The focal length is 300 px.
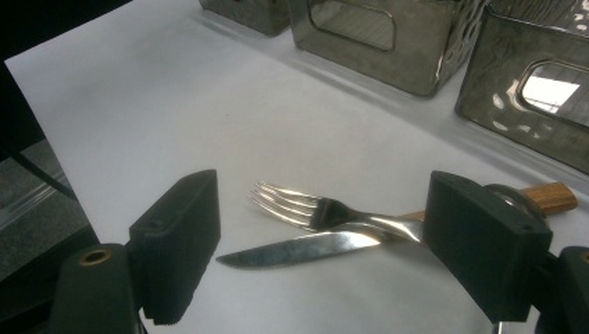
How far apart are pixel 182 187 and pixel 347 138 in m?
0.162

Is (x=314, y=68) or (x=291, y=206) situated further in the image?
(x=314, y=68)

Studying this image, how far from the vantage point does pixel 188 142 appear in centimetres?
25.4

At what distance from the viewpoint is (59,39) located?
0.414 m

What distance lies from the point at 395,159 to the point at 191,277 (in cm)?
16.8

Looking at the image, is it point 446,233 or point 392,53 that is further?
point 392,53

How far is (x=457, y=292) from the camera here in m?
0.154

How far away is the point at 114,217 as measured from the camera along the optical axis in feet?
0.718

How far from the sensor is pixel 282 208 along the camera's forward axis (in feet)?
0.656

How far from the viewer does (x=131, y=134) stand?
0.272 meters

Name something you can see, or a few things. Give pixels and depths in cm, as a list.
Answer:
- fork (306,208): 19.7 cm

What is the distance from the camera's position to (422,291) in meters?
0.157

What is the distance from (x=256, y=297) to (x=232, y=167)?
97mm

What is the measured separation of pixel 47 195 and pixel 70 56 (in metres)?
1.082

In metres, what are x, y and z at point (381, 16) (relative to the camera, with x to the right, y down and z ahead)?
(0.061, -0.106, 0.210)

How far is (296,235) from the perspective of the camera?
0.187m

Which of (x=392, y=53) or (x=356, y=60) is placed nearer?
(x=392, y=53)

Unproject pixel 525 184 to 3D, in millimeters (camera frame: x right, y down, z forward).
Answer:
(141, 11, 182)
